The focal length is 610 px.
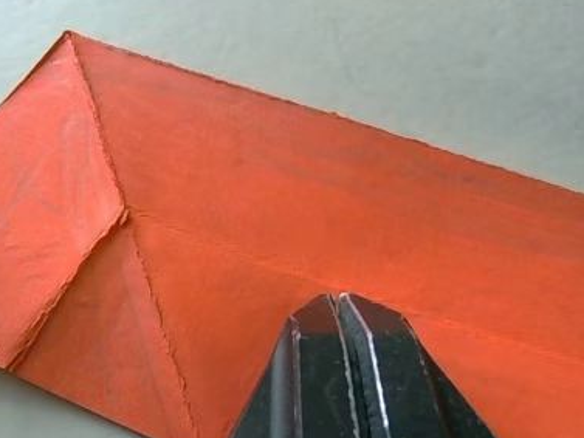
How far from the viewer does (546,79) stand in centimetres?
13.6

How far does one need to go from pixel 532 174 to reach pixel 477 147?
0.012m

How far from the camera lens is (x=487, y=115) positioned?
13.0 centimetres

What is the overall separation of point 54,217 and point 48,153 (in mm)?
16

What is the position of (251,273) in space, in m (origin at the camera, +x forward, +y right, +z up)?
(0.104, -0.007, -0.009)

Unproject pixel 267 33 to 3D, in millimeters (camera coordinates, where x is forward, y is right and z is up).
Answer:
(141, -6, 41)

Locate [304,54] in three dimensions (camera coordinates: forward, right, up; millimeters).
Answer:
(137, 3, 36)

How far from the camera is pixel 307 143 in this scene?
12.2cm

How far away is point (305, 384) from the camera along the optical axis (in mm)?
67

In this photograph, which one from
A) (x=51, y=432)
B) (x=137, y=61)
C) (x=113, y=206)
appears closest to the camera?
(x=51, y=432)

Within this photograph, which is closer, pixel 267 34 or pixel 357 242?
pixel 357 242

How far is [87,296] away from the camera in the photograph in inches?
3.89

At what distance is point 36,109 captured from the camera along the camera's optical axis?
0.408 feet

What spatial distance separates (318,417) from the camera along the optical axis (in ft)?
0.204

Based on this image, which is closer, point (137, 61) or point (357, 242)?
point (357, 242)

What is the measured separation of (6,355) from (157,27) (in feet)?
0.266

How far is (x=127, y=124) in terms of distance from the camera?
0.122 m

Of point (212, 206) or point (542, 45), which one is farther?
point (542, 45)

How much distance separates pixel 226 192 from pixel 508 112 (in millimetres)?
62

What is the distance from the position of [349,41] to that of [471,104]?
31mm

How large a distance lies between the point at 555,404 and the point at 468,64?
0.077 m

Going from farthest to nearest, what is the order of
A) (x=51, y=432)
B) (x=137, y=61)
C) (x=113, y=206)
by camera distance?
(x=137, y=61), (x=113, y=206), (x=51, y=432)

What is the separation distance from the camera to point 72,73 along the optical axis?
0.130 metres
